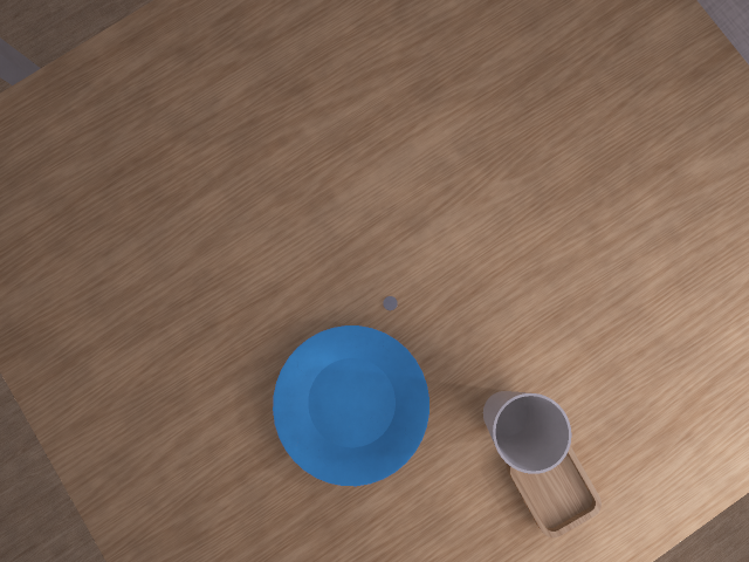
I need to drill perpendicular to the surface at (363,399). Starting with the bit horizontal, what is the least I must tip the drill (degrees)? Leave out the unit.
90
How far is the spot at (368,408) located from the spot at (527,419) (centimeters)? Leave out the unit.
21.4
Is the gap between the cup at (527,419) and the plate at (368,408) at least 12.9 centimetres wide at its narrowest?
no
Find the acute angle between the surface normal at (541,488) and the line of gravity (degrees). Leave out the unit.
0
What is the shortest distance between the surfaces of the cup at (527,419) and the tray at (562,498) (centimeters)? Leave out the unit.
1.7
